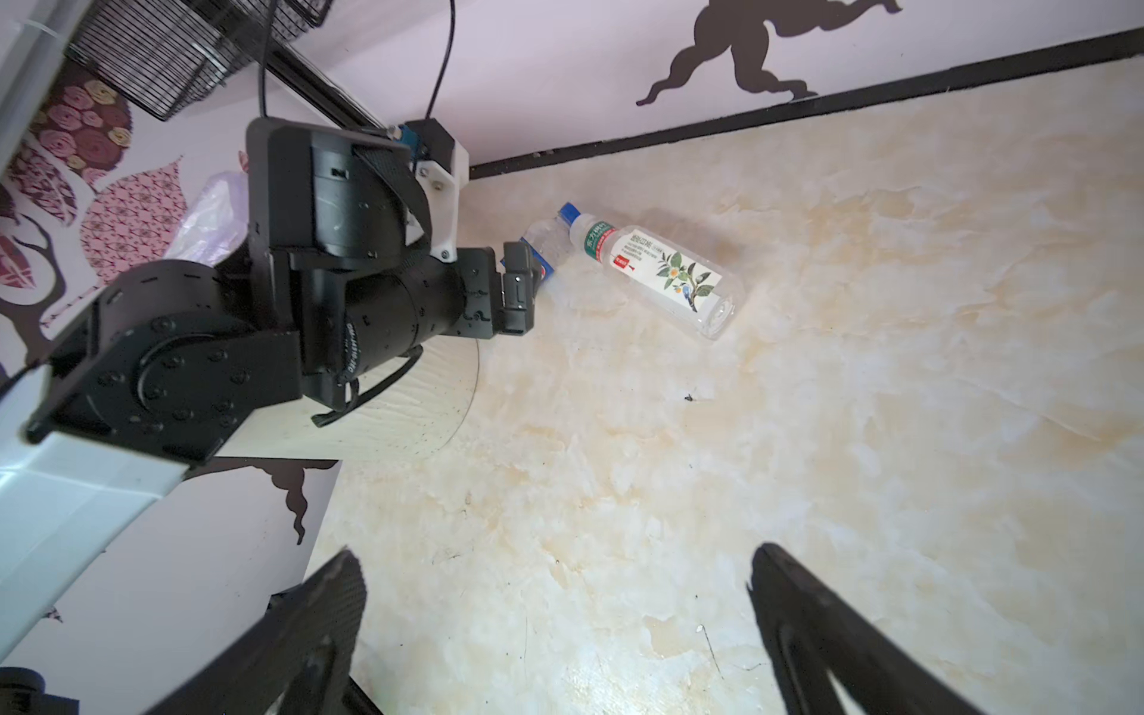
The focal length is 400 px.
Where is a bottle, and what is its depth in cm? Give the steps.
Position in the image: (685, 284)
Edges: (631, 286), (663, 238)
Span in pixels = √((663 - 631)² + (286 - 238)²) = 58 px
True span ≈ 5.3 cm
Distance = focal length × true span / span in pixels = 400 × 5.3 / 58 = 36.6 cm
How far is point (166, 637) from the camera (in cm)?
55.4
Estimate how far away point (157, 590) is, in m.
0.541
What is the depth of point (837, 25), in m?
0.378
